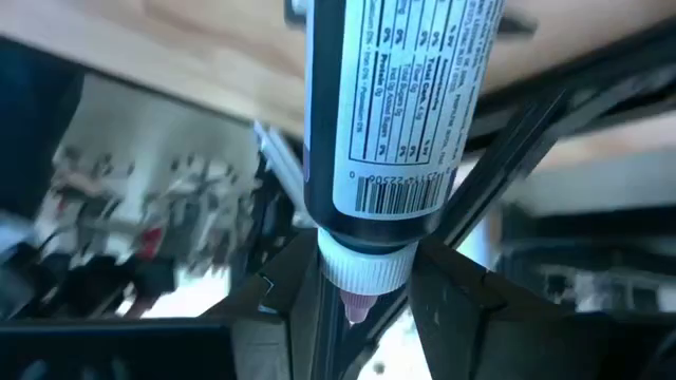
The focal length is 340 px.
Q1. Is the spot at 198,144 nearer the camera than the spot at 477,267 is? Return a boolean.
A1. false

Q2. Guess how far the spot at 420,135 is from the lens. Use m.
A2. 0.065 metres

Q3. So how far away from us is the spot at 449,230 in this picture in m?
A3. 0.249 metres

